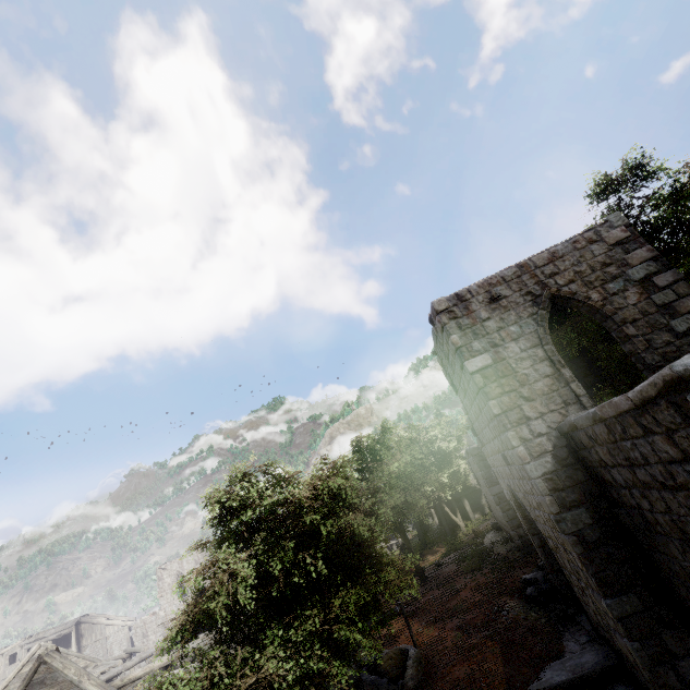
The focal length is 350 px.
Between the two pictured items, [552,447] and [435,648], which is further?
[435,648]

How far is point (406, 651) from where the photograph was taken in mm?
11856

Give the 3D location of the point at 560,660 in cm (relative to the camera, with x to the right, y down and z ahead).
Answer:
(573, 839, 931)

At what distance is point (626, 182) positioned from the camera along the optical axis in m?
11.4

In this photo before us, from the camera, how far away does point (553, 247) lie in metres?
10.3

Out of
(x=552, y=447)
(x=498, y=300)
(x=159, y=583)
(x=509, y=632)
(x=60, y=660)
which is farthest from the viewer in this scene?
(x=159, y=583)

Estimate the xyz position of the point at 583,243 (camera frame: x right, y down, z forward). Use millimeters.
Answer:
(6912, -2939, 10144)

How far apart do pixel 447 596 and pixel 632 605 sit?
10.3 metres

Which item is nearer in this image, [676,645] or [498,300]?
[676,645]

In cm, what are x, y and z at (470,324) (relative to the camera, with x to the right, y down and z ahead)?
(362, -60, 1014)

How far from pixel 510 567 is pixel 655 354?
1220cm

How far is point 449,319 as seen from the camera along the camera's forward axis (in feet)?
33.9

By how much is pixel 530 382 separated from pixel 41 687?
20.5 m

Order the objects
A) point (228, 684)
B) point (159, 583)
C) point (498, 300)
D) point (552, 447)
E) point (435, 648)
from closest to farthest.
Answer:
point (228, 684) → point (552, 447) → point (498, 300) → point (435, 648) → point (159, 583)

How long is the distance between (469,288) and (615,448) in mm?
5585

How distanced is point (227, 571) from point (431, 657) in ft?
31.0

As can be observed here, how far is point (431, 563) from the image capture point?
25556 millimetres

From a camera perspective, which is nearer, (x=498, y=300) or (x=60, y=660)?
(x=498, y=300)

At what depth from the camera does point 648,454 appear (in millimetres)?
5592

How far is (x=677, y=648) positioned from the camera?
22.5ft

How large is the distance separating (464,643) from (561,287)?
38.1 ft

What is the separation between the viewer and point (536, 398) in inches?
355

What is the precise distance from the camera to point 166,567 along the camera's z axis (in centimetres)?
4228
